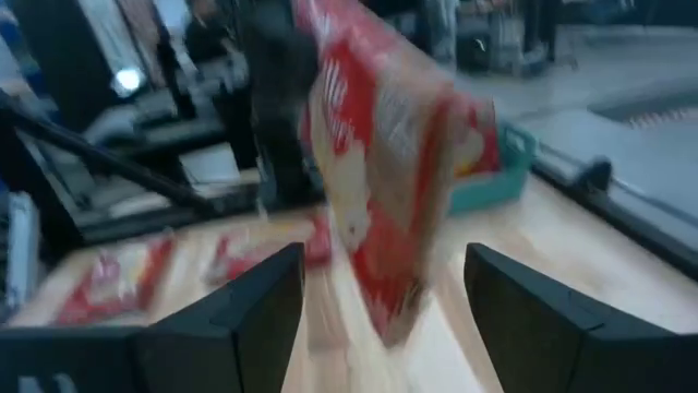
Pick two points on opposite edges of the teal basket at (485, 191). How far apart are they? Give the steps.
Actual size: about 12.9 cm
Edge pixels: (472, 209), (528, 134)
Size in the image = sqrt((528 - 472)^2 + (209 - 134)^2) = 94 px
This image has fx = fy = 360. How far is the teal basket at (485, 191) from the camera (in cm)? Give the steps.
Distance from the camera = focal length * actual size / size in the image = 360 * 12.9 / 94 = 49.4 cm
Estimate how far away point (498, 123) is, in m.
0.526
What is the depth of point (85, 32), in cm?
313.8
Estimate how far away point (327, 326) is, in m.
0.345
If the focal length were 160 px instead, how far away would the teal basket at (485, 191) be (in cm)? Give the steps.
Distance from the camera = focal length * actual size / size in the image = 160 * 12.9 / 94 = 22.0 cm
